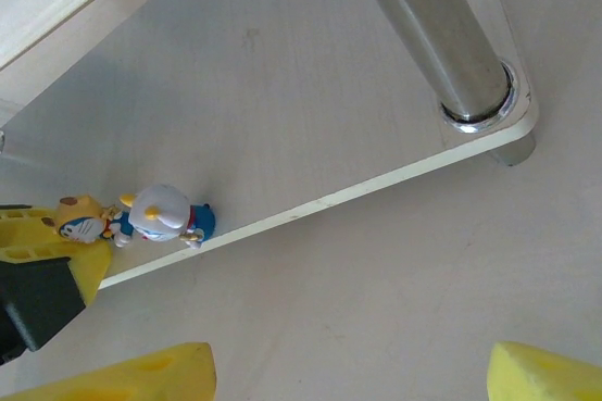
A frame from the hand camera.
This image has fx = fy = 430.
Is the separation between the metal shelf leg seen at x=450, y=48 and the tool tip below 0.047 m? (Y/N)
N.
